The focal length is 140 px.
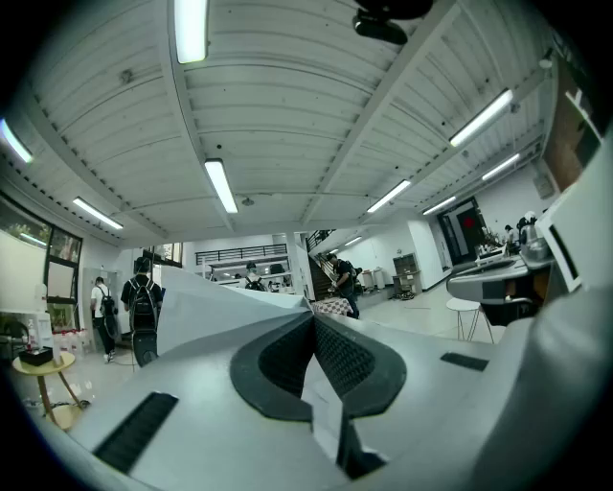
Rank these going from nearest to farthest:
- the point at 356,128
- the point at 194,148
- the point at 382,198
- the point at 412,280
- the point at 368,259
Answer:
the point at 194,148 < the point at 356,128 < the point at 382,198 < the point at 412,280 < the point at 368,259

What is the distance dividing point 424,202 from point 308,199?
4.144 m

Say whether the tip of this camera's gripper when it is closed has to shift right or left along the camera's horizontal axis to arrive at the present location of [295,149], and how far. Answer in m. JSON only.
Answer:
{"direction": "left", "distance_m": 0.207}

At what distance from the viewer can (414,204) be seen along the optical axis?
166.26 inches

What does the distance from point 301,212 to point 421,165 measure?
115.62 inches

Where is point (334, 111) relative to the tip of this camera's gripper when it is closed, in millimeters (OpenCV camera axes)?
(269, -1550, 1170)

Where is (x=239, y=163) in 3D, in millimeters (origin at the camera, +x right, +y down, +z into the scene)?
(-992, -1141, 1770)

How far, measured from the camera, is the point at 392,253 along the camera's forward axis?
4804 mm

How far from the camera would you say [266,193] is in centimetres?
252.3

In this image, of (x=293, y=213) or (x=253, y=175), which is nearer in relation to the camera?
(x=253, y=175)

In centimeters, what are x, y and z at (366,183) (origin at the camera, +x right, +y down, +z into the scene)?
(117.2, -126.6, 277.9)

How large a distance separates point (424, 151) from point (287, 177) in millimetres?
2501

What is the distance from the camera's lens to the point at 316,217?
13.322 feet

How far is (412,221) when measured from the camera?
14.235ft

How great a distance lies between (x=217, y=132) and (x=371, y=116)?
1.719 metres

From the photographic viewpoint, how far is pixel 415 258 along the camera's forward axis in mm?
4026

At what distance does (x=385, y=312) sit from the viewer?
3174 millimetres

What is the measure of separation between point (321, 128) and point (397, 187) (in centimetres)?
175.0

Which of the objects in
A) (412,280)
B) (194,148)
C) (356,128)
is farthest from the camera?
(412,280)

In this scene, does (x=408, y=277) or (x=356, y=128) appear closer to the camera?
(x=356, y=128)

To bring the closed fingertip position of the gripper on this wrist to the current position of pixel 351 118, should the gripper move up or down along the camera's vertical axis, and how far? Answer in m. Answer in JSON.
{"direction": "up", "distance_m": 1.559}

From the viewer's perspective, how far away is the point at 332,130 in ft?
5.041

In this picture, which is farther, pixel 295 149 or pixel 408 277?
pixel 408 277

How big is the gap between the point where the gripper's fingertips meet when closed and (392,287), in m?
5.538

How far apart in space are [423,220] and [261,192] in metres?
5.599

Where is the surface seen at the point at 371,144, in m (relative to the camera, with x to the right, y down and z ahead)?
(0.899, -1.475, 1.792)

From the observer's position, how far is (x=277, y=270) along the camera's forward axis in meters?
3.197
